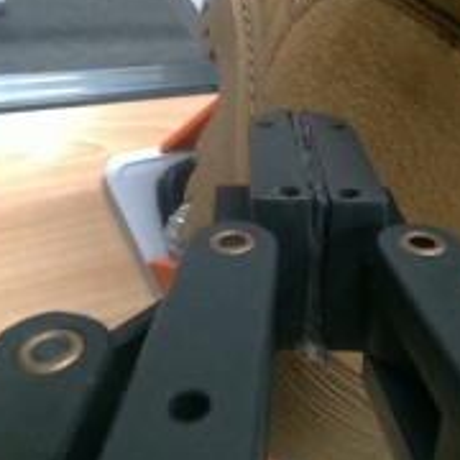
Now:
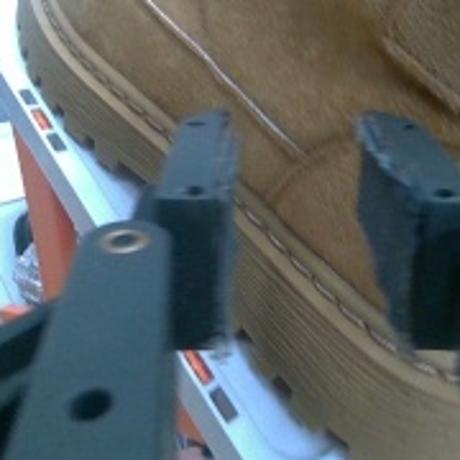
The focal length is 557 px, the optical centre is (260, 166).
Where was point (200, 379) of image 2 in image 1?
hidden
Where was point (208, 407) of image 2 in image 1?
hidden
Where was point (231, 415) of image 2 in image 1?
out of view
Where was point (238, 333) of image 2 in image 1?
out of view
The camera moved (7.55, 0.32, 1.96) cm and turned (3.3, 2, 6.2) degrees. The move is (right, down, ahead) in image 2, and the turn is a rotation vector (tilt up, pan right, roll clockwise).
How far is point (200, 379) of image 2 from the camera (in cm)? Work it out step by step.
Match in image 1: hidden, so can't triangulate
Depth by eye ≈ 15.6 cm
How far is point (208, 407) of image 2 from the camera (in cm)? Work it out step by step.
Match in image 1: hidden, so can't triangulate
Depth by eye ≈ 15.2 cm
